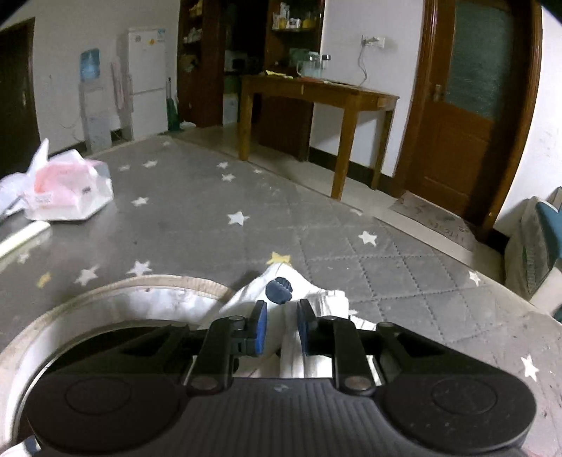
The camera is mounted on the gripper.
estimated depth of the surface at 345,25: 1.45 m.
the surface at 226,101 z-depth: 3.18 m.
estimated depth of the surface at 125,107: 2.46 m.
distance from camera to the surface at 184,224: 0.27 m.
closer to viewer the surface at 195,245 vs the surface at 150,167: The surface at 195,245.
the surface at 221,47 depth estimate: 2.61 m.
